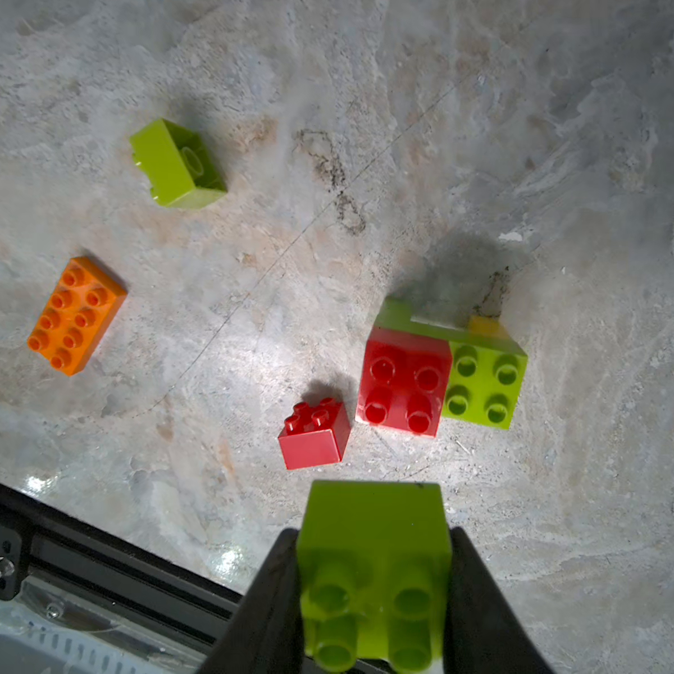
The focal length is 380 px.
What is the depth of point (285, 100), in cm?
18.9
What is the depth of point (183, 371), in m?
0.234
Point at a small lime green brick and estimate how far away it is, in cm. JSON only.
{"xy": [373, 543], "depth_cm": 7.8}
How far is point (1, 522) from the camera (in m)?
0.270
